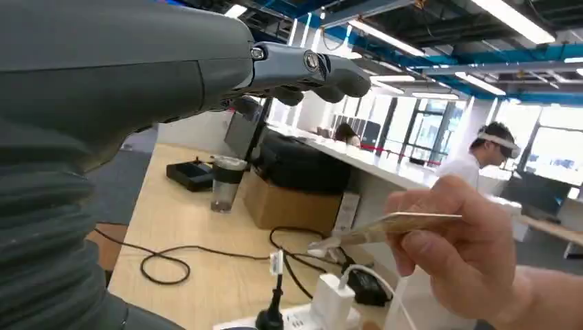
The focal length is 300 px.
Query: Distance of the spot at pixel (529, 261) from the lens?
Result: 2.05 m
